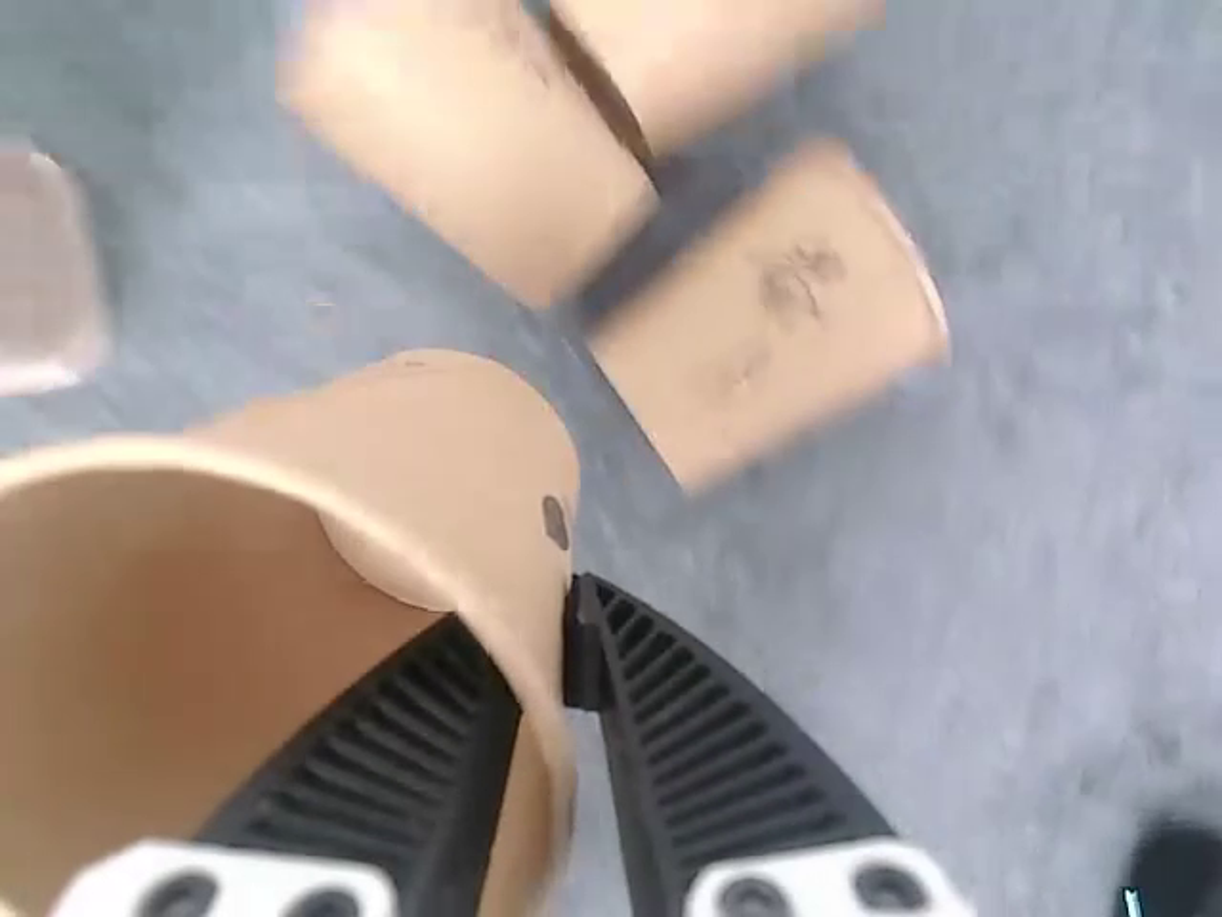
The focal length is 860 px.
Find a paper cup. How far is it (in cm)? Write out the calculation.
Pixel: (795, 310)
Opposite edges: (632, 410), (902, 230)
Size in the image = √((902 − 632)² + (410 − 230)²) = 324 px
Real size ≈ 8.8 cm
Depth = focal length × real size / size in the image = 860 × 8.8 / 324 = 23.4 cm
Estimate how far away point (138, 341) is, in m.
0.28
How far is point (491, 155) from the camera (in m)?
0.23
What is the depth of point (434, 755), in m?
0.09
